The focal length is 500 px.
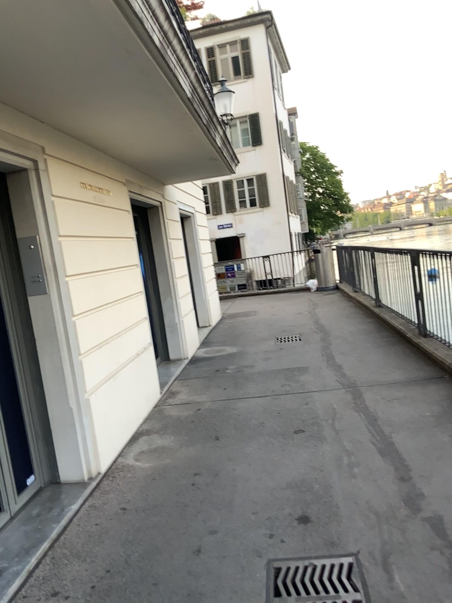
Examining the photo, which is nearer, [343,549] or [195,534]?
[343,549]

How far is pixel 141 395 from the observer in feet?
15.2

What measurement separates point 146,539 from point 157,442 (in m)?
1.34

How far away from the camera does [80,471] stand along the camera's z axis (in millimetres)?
3410

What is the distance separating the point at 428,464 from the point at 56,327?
2.48m

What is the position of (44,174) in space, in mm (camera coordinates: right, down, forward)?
(-1180, -812, 3244)

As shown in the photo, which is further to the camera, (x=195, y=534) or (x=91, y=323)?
(x=91, y=323)

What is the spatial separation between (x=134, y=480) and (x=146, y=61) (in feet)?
8.30

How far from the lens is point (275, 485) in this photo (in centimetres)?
301

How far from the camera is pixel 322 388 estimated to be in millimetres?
4738

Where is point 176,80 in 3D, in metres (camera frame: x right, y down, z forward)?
(-0.29, -1.26, 2.87)

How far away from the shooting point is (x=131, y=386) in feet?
14.6

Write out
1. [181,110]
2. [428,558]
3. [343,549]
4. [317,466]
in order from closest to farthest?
[428,558] → [343,549] → [317,466] → [181,110]

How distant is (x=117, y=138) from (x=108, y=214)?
0.70 m

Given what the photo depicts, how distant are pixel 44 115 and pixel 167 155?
6.28 feet

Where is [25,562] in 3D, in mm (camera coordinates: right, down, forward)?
(-1003, 1313, 2500)

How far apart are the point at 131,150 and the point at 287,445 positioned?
9.34 ft

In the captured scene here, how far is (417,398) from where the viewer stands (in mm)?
4133

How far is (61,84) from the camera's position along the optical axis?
2.66 metres

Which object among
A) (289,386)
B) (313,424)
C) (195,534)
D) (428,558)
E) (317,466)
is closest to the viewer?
(428,558)

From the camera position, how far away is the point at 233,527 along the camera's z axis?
262cm

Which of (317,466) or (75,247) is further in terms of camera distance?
(75,247)

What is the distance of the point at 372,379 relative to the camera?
4781 mm
